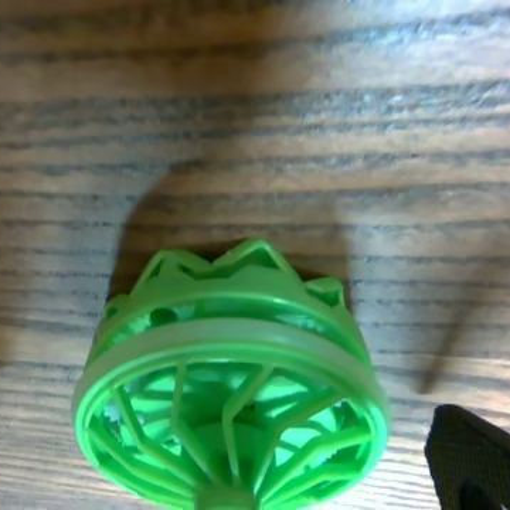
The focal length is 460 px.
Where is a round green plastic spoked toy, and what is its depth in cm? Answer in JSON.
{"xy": [227, 376], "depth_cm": 6.7}
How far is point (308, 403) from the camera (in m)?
0.067
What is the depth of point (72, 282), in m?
0.088
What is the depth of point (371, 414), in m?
0.067
